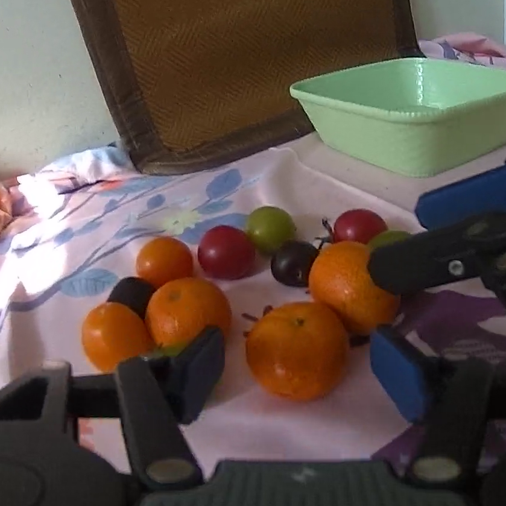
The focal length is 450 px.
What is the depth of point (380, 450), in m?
0.140
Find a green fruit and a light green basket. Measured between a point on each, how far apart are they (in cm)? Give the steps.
Green fruit: pixel (270, 225), depth ≈ 23.8 cm
Light green basket: pixel (411, 116), depth ≈ 26.3 cm
Difference across the image ≈ 10.7 cm
Depth difference = 26.3 - 23.8 = 2.5 cm
Total distance = sqrt(difference across the image^2 + depth difference^2) = sqrt(10.7^2 + 2.5^2) = 11.0 cm
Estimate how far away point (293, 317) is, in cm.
16.0
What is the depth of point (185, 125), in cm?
43.6
